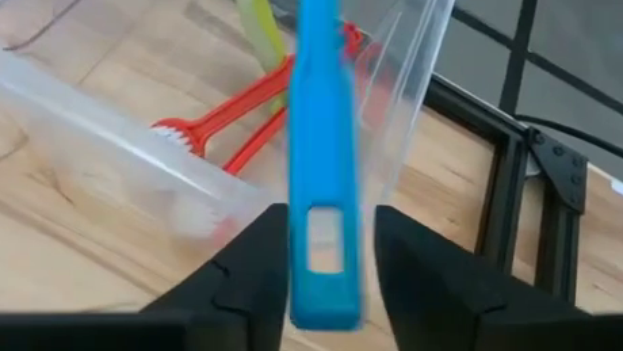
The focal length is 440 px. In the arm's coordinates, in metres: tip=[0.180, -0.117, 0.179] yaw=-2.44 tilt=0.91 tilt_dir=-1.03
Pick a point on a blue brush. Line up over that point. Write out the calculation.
Blue brush: at (320, 105)
Going straight down, the gripper lands at: (333, 221)
Gap right in the picture ≈ -0.005 m
Gap up in the picture ≈ 0.027 m
Picture right, in the arm's axes = (cos(yaw), sin(yaw)) = (cos(-2.44), sin(-2.44)) = (-0.764, -0.645)
Picture up, in the arm's axes = (-sin(yaw), cos(yaw)) = (0.645, -0.764)
Move = gap right × picture right + gap up × picture up = -0.005 × (-0.764, -0.645) + 0.027 × (0.645, -0.764) = (0.021, -0.017) m
Goal = tip + move = (0.180, -0.117) + (0.021, -0.017) = (0.201, -0.134) m
Length of the move = √(0.021² + (-0.017)²) = 0.027 m
Lined up before the move (within 0.02 m)? 0.027 ≥ 0.02, so no
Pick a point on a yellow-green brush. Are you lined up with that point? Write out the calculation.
Yellow-green brush: at (249, 3)
Going straight down, the gripper lands at: (333, 221)
Gap right in the picture ≈ -0.017 m
Gap up in the picture ≈ 0.186 m
Picture right, in the arm's axes = (cos(yaw), sin(yaw)) = (cos(-2.44), sin(-2.44)) = (-0.764, -0.645)
Picture up, in the arm's axes = (-sin(yaw), cos(yaw)) = (0.645, -0.764)
Move = gap right × picture right + gap up × picture up = -0.017 × (-0.764, -0.645) + 0.186 × (0.645, -0.764) = (0.133, -0.131) m
Goal = tip + move = (0.180, -0.117) + (0.133, -0.131) = (0.313, -0.248) m
Length of the move = √(0.133² + (-0.131)²) = 0.187 m
Lined up (within 0.02 m)? 0.187 ≥ 0.02, so no
